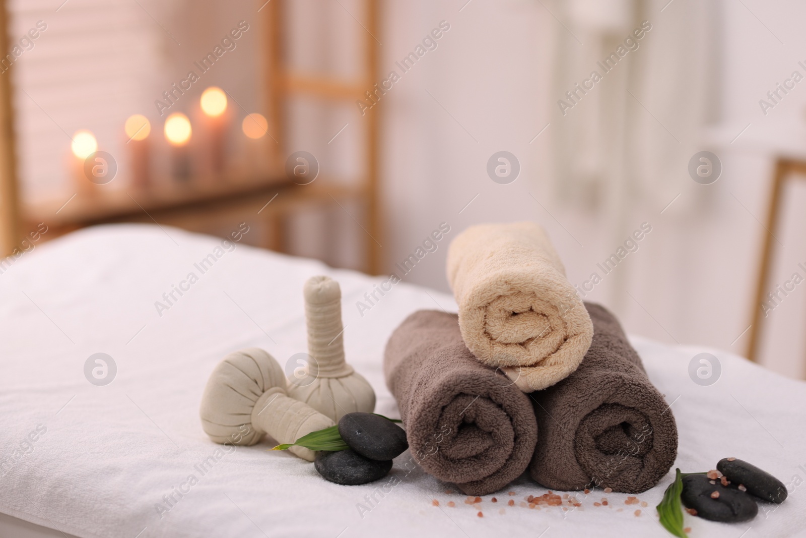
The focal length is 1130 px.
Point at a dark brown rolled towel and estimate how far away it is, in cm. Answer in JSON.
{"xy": [604, 420], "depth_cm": 95.9}
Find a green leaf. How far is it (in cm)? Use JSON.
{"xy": [325, 439], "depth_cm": 99.4}
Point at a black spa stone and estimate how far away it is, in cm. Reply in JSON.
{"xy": [350, 468], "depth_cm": 98.1}
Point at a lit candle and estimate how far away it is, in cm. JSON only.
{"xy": [215, 125], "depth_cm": 192.5}
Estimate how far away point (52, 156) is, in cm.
189.7
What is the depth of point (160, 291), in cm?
134.4
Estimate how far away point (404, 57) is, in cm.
209.3
